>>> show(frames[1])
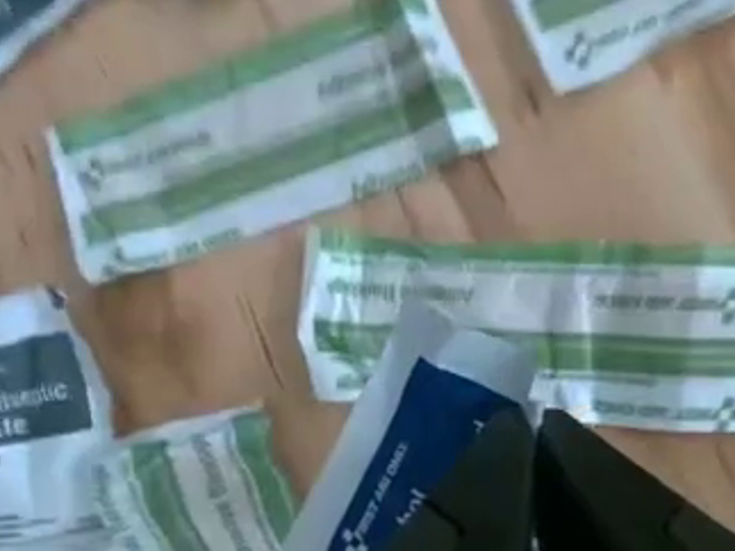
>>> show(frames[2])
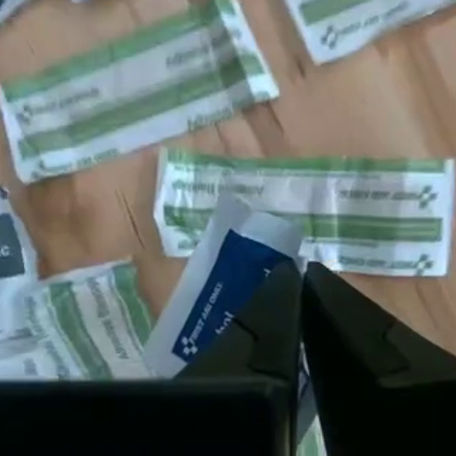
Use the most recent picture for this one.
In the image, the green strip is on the left.
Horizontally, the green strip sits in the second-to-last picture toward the left.
